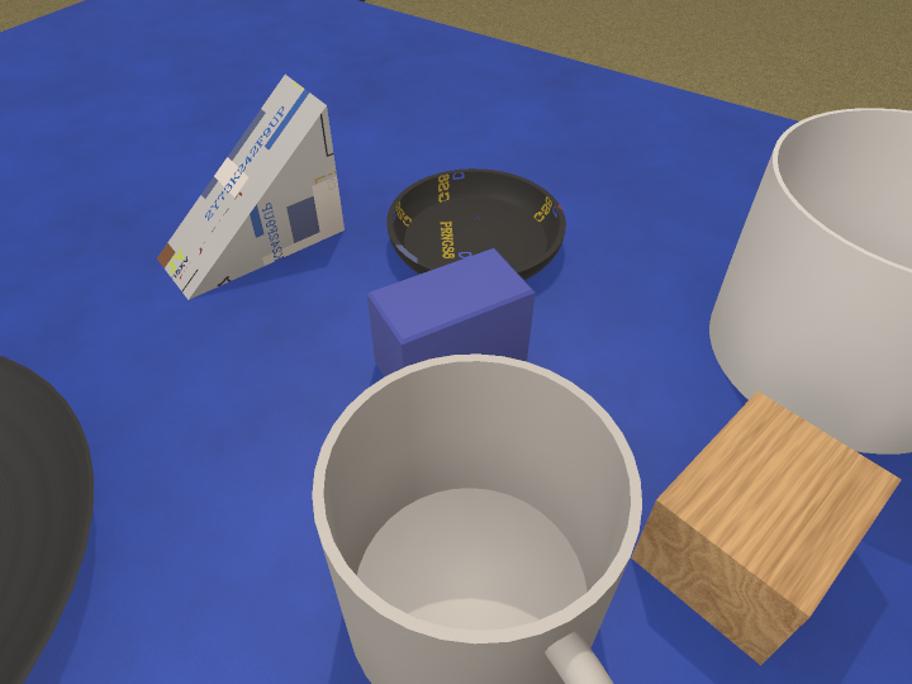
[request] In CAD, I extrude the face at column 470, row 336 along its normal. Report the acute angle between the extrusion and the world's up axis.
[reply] 90 degrees
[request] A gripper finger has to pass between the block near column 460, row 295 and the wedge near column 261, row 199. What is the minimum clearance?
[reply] 9.6 cm
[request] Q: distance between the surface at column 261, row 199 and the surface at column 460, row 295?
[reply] 12.6 cm
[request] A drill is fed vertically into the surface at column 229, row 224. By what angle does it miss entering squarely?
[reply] 39 degrees
